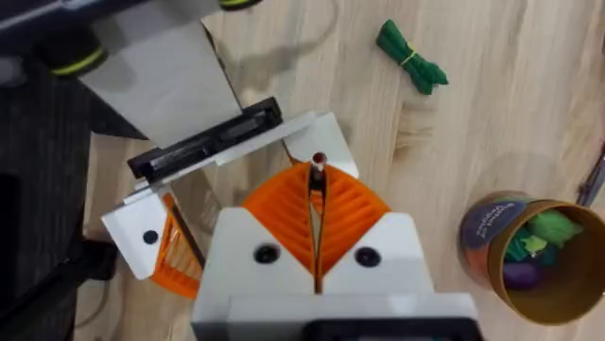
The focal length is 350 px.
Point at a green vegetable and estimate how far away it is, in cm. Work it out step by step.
Position in the image: (411, 57)
Opposite edges: (380, 30), (435, 85)
Apparent size = sqrt((435 - 380)^2 + (85 - 30)^2) = 78 px
True size: about 9.4 cm
Distance = focal length * true size / apparent size = 350 * 9.4 / 78 = 42.2 cm
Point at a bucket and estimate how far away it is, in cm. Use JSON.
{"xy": [539, 256], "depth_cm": 43.8}
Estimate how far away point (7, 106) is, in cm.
112.9
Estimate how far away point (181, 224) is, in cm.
24.9
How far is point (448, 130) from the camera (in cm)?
45.0
